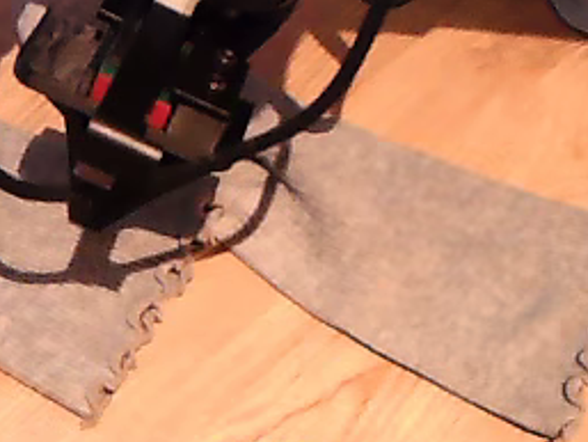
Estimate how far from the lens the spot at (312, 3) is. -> 0.413 meters
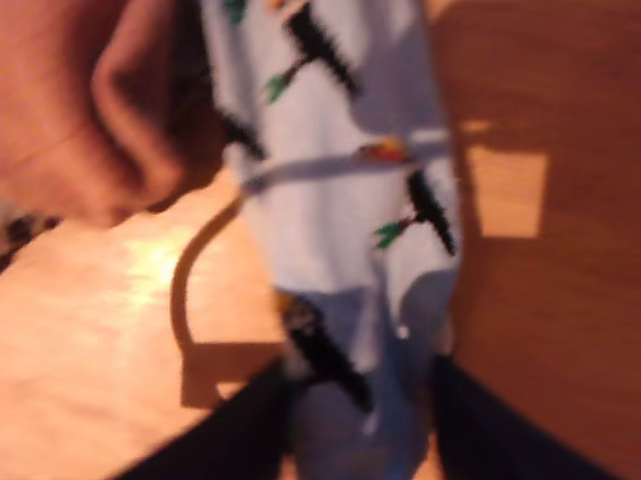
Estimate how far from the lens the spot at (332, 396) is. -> 0.110 meters
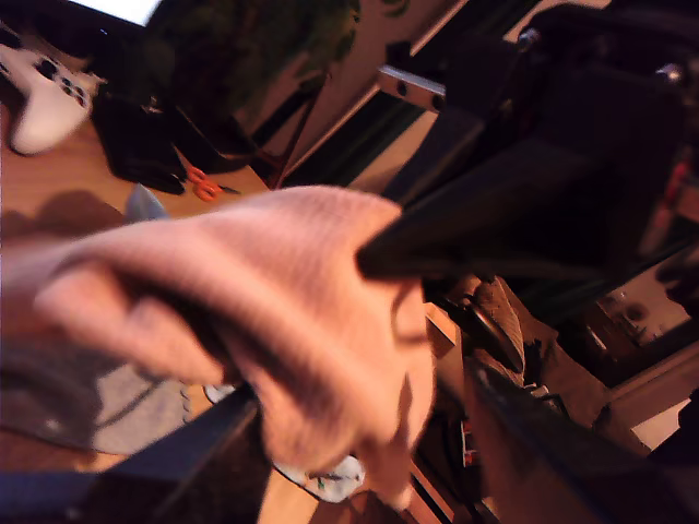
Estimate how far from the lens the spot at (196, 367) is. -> 0.109 meters
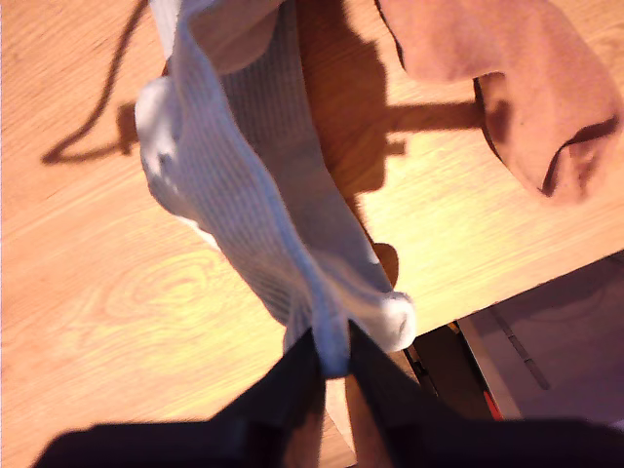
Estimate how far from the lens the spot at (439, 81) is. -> 0.221 meters
